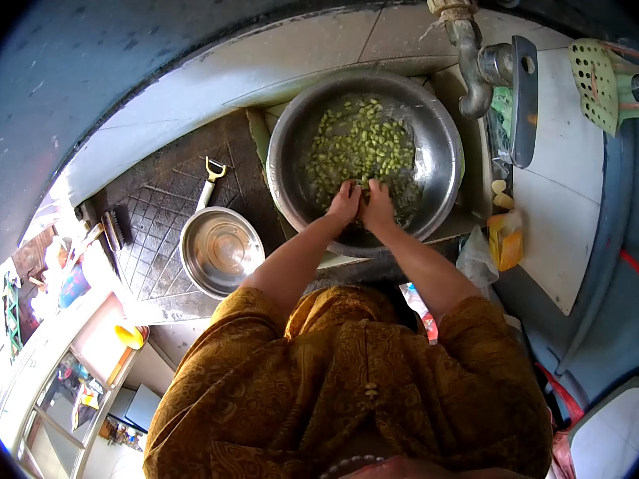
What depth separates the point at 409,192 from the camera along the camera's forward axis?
21.54 inches

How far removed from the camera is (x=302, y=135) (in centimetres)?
48.9

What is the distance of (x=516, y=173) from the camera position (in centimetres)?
42.1

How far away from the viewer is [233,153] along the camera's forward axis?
52.4 cm

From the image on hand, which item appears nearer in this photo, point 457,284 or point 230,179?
point 457,284

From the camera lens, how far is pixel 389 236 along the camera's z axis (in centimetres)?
44.4

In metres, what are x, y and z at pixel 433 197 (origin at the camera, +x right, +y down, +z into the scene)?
(0.254, -0.095, 0.503)

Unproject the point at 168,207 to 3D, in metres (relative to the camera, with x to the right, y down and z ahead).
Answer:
(-0.406, -0.089, 0.569)

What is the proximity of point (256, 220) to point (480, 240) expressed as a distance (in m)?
0.52

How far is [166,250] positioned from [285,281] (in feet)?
1.52

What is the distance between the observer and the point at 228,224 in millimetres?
560

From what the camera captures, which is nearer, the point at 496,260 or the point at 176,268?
the point at 496,260

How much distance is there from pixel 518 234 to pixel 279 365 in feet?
1.73

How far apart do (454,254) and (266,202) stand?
0.46m

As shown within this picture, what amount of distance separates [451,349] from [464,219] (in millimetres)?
486

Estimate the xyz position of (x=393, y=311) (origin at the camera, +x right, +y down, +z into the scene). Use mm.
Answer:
(138, 134, 429)

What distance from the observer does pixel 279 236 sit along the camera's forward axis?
0.57m

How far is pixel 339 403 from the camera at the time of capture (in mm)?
185

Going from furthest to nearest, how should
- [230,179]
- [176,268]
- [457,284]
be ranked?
1. [176,268]
2. [230,179]
3. [457,284]

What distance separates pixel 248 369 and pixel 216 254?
0.45 metres

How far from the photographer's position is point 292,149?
48.3cm

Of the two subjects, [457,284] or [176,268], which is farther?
[176,268]

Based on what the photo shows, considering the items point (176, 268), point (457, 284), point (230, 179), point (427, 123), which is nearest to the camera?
point (457, 284)
